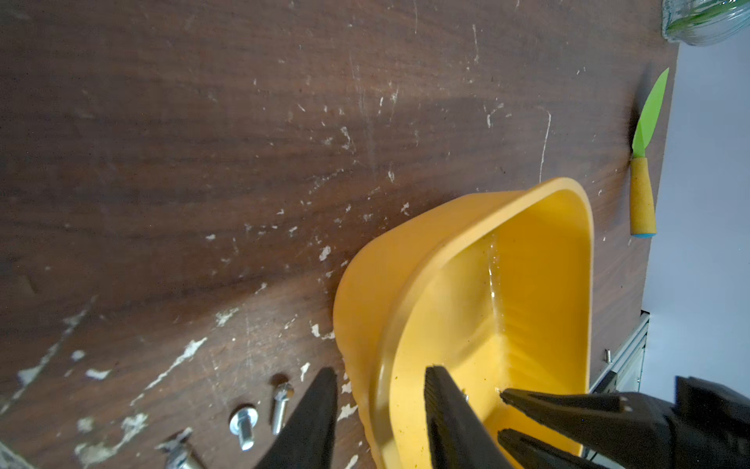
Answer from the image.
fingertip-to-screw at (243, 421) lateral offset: 6.2 cm left
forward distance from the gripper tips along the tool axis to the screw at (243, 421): 0.9 cm
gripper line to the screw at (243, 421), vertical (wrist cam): 4.0 cm down
